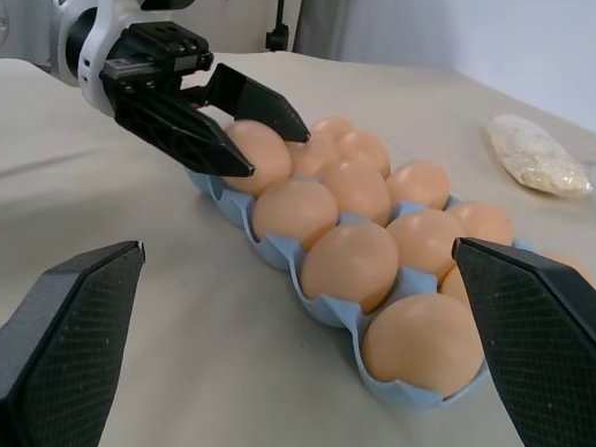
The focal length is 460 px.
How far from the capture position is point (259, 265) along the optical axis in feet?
0.864

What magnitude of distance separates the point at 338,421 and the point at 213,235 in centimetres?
13.8

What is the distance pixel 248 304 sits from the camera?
0.233 metres

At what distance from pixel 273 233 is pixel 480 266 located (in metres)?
0.149

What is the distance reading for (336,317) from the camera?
0.681ft

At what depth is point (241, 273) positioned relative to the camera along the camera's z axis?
0.833 feet

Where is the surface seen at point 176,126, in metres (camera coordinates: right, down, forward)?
(-0.062, -0.050, 0.232)

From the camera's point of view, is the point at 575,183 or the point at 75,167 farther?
the point at 575,183

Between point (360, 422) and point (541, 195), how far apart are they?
13.71 inches

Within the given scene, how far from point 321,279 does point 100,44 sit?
172 mm

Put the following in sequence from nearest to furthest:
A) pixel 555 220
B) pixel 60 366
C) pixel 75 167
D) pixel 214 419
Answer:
1. pixel 60 366
2. pixel 214 419
3. pixel 75 167
4. pixel 555 220

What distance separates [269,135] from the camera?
26.6cm

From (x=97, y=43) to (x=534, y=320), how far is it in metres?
0.247

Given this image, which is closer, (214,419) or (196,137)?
(214,419)

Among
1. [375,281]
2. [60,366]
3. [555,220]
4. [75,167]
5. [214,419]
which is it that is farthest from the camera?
[555,220]

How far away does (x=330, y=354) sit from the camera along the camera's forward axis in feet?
0.703

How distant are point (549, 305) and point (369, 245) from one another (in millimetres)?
144

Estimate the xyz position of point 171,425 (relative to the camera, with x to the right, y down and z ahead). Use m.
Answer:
(-0.047, 0.076, 0.168)

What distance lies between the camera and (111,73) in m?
0.226

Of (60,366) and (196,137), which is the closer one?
(60,366)

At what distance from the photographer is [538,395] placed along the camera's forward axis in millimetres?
75

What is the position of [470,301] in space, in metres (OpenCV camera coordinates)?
(0.038, 0.017, 0.101)

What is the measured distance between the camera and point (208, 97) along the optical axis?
297 mm
